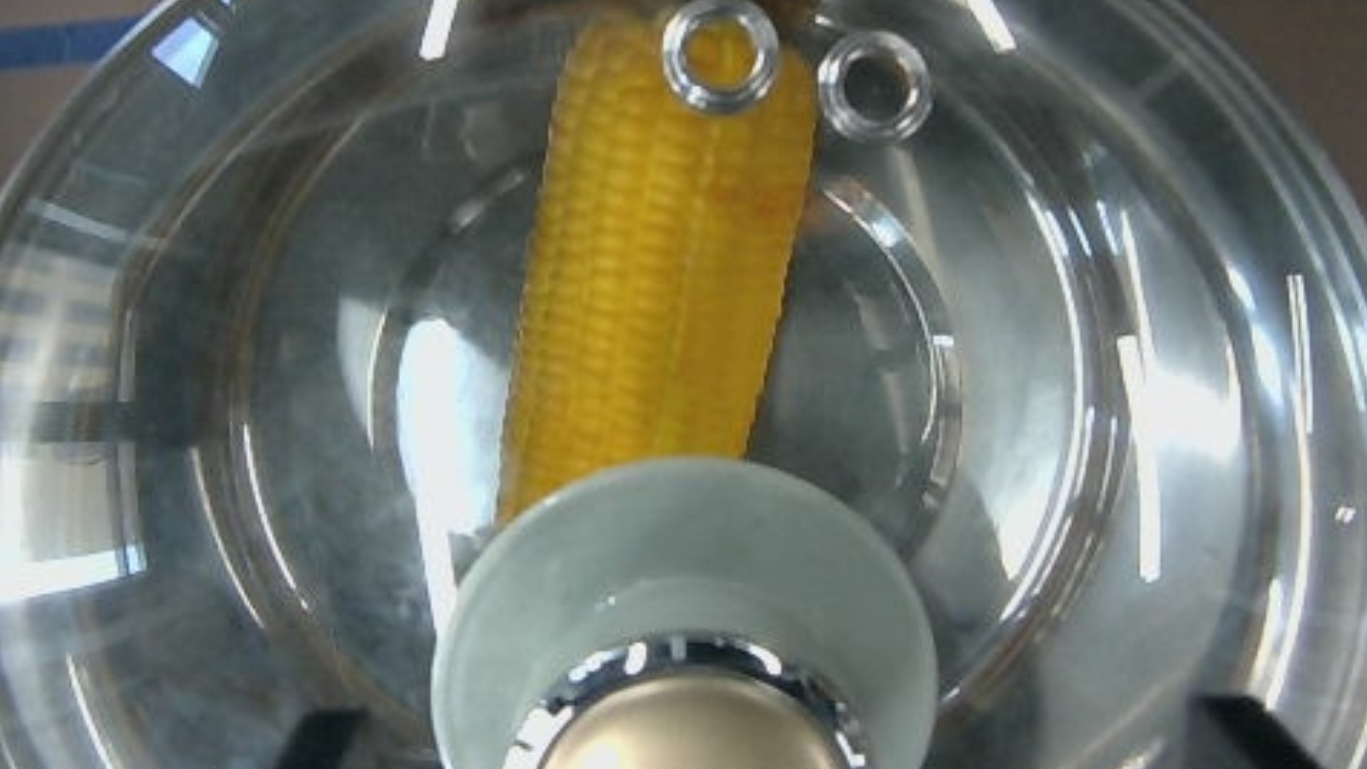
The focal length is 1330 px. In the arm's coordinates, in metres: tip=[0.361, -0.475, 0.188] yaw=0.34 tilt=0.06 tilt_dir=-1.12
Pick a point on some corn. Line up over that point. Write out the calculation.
Corn: pixel (667, 208)
Where the gripper would land: (770, 727)
Error right in the image ≈ -0.011 m
Error up in the image ≈ 0.052 m
Image right, in the arm's axes = (cos(yaw), sin(yaw)) = (cos(0.34), sin(0.34)) = (0.943, 0.333)
Image up, in the arm's axes = (-sin(yaw), cos(yaw)) = (-0.333, 0.943)
Move = error right × image right + error up × image up = -0.011 × (0.943, 0.333) + 0.052 × (-0.333, 0.943) = (-0.028, 0.045) m
Target = tip + move = (0.361, -0.475) + (-0.028, 0.045) = (0.333, -0.430) m
Distance to move = √((-0.028)² + 0.045²) = 0.053 m
Lined up before the move (within 0.02 m)? 0.053 ≥ 0.02, so no
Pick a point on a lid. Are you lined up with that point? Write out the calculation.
Lid: pixel (1081, 345)
Where the gripper would land: (770, 727)
Error right in the image ≈ 0.073 m
Error up in the image ≈ 0.018 m
Image right, in the arm's axes = (cos(yaw), sin(yaw)) = (cos(0.34), sin(0.34)) = (0.943, 0.333)
Image up, in the arm's axes = (-sin(yaw), cos(yaw)) = (-0.333, 0.943)
Move = error right × image right + error up × image up = 0.073 × (0.943, 0.333) + 0.018 × (-0.333, 0.943) = (0.063, 0.041) m
Target = tip + move = (0.361, -0.475) + (0.063, 0.041) = (0.424, -0.434) m
Distance to move = √(0.063² + 0.041²) = 0.075 m
Lined up (within 0.02 m)? 0.075 ≥ 0.02, so no
